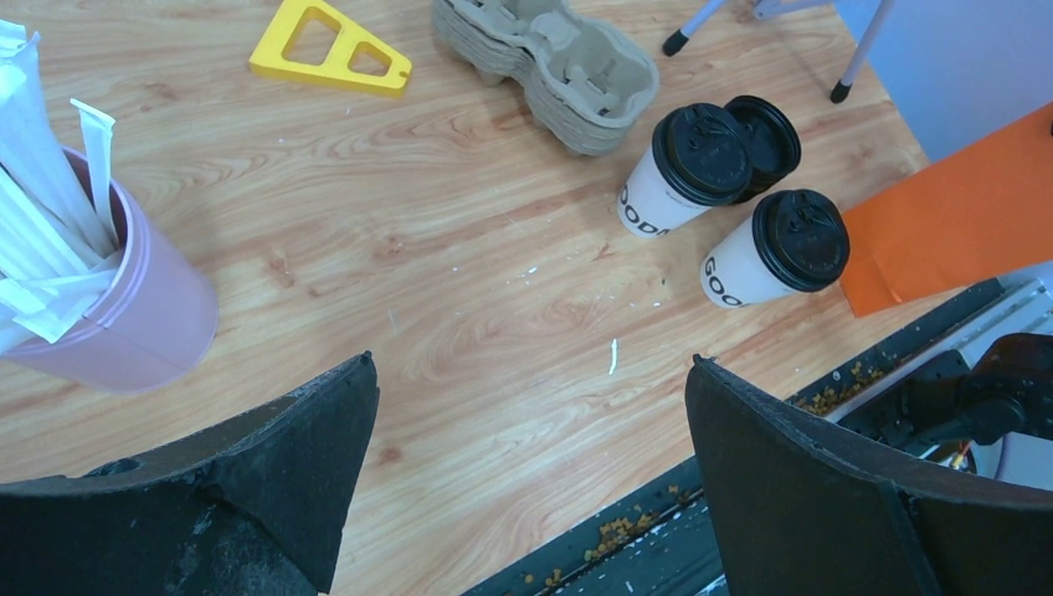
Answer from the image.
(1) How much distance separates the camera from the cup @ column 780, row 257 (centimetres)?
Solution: about 42.8 centimetres
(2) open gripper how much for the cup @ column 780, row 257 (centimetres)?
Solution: about 8.0 centimetres
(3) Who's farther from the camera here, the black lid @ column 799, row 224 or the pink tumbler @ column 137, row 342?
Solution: the black lid
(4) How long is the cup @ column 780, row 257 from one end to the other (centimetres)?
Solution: about 12.3 centimetres
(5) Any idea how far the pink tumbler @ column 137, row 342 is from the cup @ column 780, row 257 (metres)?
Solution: about 0.443 metres
